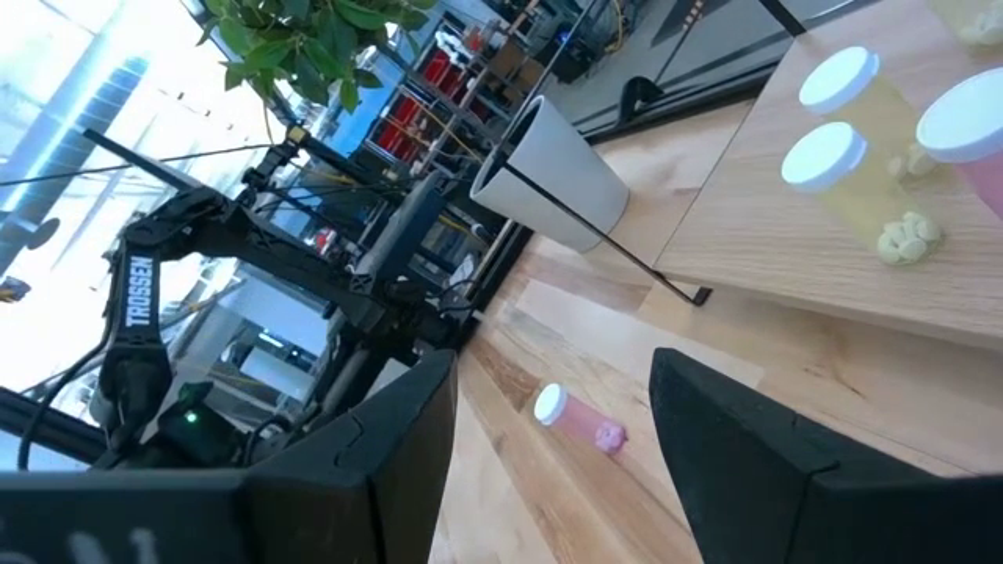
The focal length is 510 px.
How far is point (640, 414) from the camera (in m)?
0.353
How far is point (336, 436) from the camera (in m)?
0.068
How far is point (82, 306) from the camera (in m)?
3.594
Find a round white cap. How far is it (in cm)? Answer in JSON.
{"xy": [823, 157], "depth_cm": 18.1}
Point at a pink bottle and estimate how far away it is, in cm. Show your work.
Pixel: (561, 412)
Edge pixels: (540, 397), (618, 449)
Apparent size = sqrt((618 - 540)**2 + (449 - 397)**2) = 94 px
Physical size ~ 6.7 cm
Depth = focal length * physical size / apparent size = 510 * 6.7 / 94 = 36.4 cm
